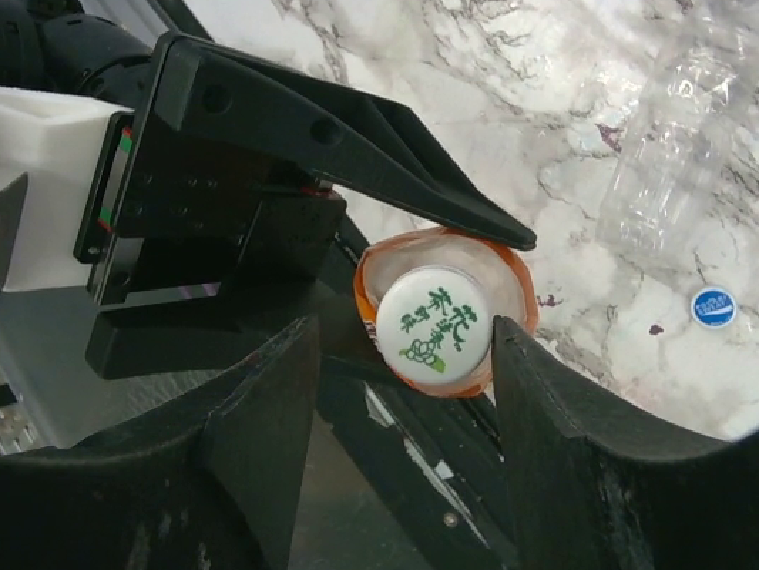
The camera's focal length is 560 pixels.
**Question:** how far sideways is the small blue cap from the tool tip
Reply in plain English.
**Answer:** The left-right offset of the small blue cap with respect to the end effector is 20.5 cm to the right.

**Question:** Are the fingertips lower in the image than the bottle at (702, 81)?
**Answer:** Yes.

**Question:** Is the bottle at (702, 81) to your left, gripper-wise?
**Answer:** No.

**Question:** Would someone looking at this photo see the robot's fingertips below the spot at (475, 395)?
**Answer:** No.

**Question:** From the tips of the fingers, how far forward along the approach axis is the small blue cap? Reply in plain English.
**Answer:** Looking down the gripper's axis, the fingertips are behind the small blue cap by 14.0 cm.

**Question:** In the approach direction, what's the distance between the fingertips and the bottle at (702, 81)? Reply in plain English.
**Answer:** The gripper's remaining advance to be level with the bottle at (702, 81) is 26.3 cm.

